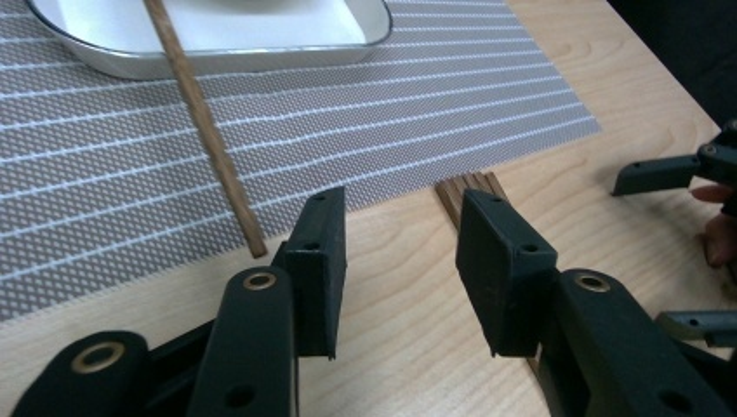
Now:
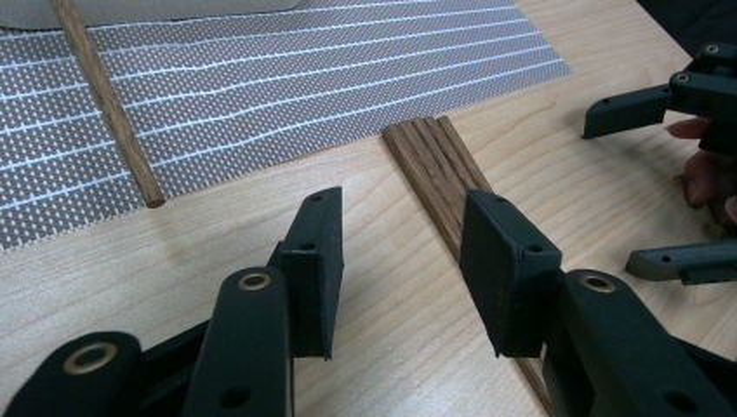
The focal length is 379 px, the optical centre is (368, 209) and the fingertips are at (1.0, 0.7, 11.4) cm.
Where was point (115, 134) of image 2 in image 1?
[221, 176]
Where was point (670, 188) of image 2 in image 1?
[691, 247]
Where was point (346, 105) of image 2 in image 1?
[404, 157]
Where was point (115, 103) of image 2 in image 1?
[219, 148]
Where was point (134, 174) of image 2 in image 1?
[237, 216]
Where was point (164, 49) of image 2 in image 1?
[248, 99]
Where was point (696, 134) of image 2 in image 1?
[719, 199]
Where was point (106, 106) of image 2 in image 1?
[212, 150]
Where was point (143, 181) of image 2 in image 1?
[244, 224]
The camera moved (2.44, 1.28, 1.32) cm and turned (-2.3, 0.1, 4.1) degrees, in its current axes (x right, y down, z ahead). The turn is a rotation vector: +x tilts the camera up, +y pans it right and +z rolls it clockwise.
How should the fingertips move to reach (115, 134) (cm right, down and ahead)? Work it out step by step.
Match in image 1: (221, 176)
Lens distortion: small
Without the rotation = (221, 176) rotated by (2.3, -0.1, -4.1) degrees = (217, 171)
Shift in x = 217 - 115 = 102 px
Pixels from centre = 217 - 368 = -151 px
Depth = (focal length * move right - pixels from centre * move ahead) / shift = (379 * 2.44 - (-151) * 1.32) / 102 = (924.76 - (-199.32)) / 102 = 1124.08 / 102 = 11.0 cm
Right of the camera = (x - centre x) * depth / focal length = (115 - 368) * 11.0 / 379 = -7.3 cm
Down from the camera = (y - centre y) * depth / focal length = (134 - 209) * 11.0 / 379 = -2.2 cm
Offset = (right, down, depth) - fingertips = (-7.3, -2.2, 11.0) - (1.0, 0.7, 11.4) = (-8.3, -2.9, -0.4) cm
Is that point where the fingertips would close? no
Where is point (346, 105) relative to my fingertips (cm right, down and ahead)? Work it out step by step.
Match in image 1: (404, 157)
Lens distortion: small
Without the rotation = (404, 157) rotated by (2.3, -0.1, -4.1) degrees = (399, 139)
Shift in x = 399 - 346 = 53 px
Pixels from centre = 399 - 368 = 31 px
Depth = (focal length * move right - pixels from centre * move ahead) / shift = (379 * 2.44 - 31 * 1.32) / 53 = (924.76 - 40.92) / 53 = 883.84 / 53 = 16.7 cm
Right of the camera = (x - centre x) * depth / focal length = (346 - 368) * 16.7 / 379 = -1.0 cm
Down from the camera = (y - centre y) * depth / focal length = (105 - 209) * 16.7 / 379 = -4.6 cm
Offset = (right, down, depth) - fingertips = (-1.0, -4.6, 16.7) - (1.0, 0.7, 11.4) = (-2.0, -5.3, 5.3) cm
Is that point where the fingertips would close? no
